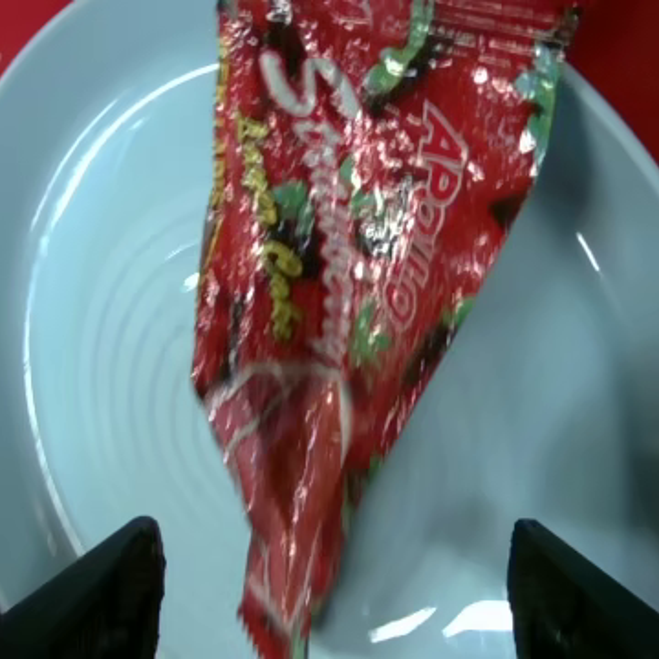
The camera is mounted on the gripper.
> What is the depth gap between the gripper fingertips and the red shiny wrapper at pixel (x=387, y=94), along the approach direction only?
1.9 cm
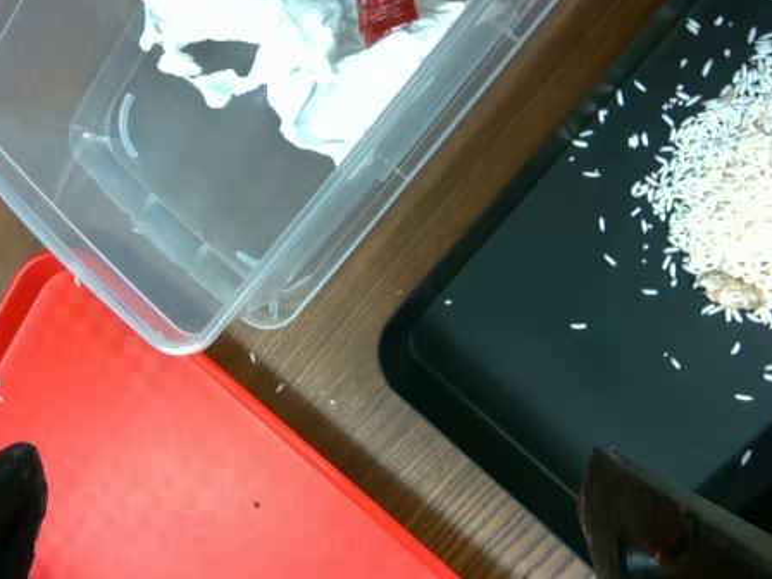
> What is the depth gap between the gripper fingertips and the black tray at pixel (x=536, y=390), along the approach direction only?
15.8 cm
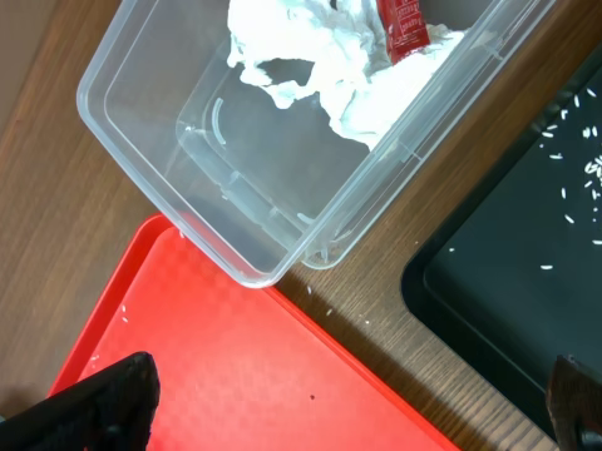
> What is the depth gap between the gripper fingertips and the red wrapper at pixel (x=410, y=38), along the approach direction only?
20.7 cm
